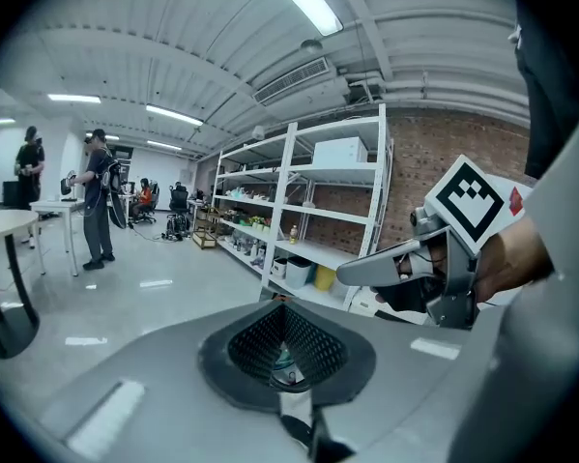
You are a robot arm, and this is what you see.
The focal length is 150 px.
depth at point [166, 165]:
14.0 feet
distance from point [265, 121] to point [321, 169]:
8.6 feet
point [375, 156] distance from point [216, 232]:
9.4 feet
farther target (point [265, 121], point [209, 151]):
point [209, 151]
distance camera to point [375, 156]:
4.9 feet
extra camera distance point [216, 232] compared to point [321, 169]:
4.5 feet
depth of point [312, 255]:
4.4 feet
